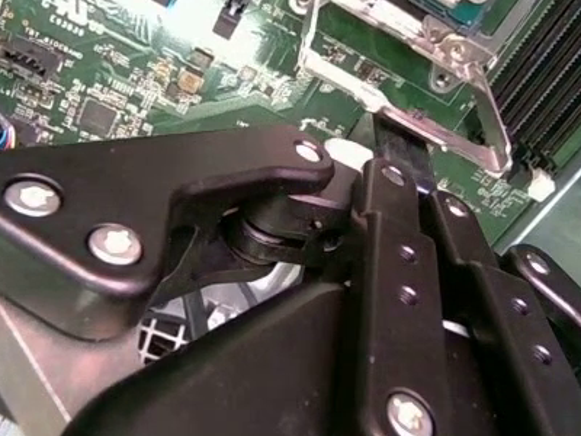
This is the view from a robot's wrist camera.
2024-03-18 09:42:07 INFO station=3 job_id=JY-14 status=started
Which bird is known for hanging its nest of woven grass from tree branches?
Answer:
the weaver bird
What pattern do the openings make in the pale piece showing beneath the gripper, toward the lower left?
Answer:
a grid of squares
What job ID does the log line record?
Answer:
The job ID in the log line is JY-14.
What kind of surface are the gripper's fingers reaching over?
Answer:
They are reaching over a circuit board covered in small electronic parts.
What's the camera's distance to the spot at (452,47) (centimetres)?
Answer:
It's roughly 18.4 centimeters from the lens.
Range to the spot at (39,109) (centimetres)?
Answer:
Approximately 21.1 centimeters.
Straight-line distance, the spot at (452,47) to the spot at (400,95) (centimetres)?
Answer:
That's roughly 2.6 centimeters.
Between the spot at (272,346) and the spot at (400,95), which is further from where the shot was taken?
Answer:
Farther: the spot at (400,95)
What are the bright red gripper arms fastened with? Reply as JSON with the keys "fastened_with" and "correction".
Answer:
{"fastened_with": "silver screws", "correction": "the gripper arms are black, not bright red"}
